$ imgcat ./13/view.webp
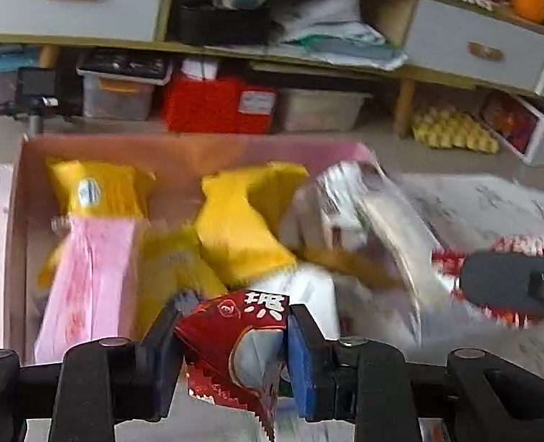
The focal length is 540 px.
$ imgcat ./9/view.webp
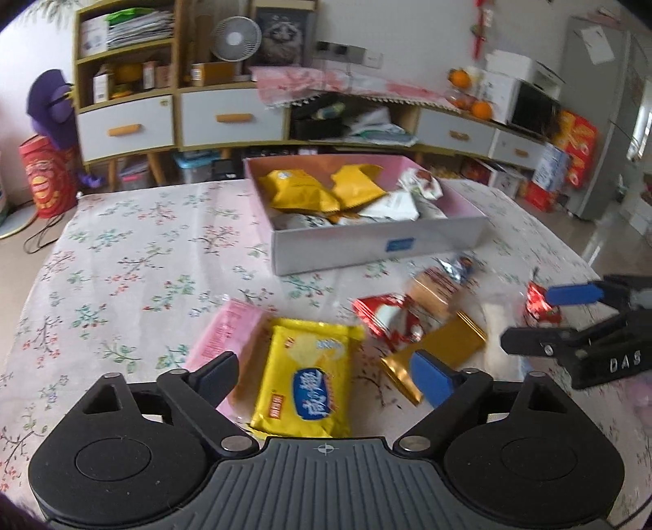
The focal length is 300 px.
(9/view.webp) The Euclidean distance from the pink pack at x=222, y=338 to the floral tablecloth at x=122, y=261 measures 6.9 inches.
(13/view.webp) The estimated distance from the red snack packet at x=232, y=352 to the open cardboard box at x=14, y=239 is 6.7 inches.
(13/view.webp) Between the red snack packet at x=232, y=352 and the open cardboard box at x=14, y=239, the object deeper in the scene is the open cardboard box.
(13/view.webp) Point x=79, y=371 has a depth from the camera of 3.4 inches.
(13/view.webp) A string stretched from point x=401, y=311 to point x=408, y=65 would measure 40.1 inches.
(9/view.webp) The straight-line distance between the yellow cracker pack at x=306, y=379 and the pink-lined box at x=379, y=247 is 6.2 inches.
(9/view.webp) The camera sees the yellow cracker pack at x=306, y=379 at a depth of 6.8 inches.
